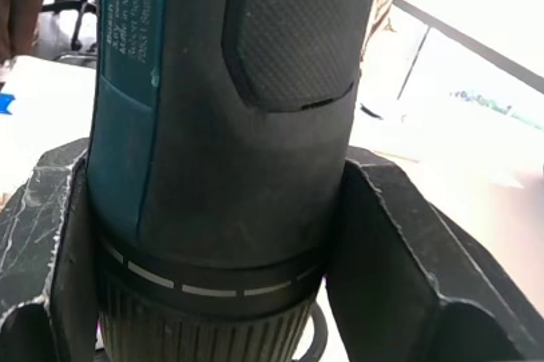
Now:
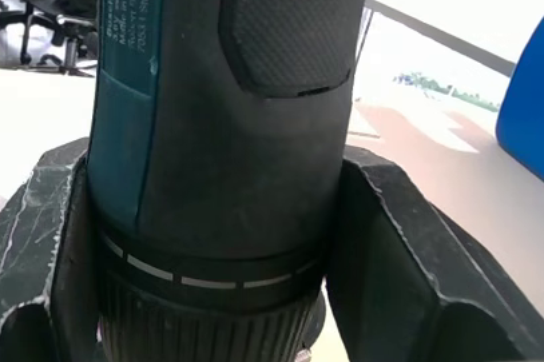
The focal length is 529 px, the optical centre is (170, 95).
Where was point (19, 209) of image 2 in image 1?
on the gripper
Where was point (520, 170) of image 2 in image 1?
out of view
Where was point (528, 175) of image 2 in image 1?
out of view
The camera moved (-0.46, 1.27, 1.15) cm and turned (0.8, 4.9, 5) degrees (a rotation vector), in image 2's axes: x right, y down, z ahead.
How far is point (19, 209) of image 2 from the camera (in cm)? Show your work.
In image 1: it moves with the camera, so can't triangulate
Estimated depth ≈ 6.8 cm
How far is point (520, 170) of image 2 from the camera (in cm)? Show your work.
In image 1: out of view, so can't triangulate
Estimated depth ≈ 60.6 cm
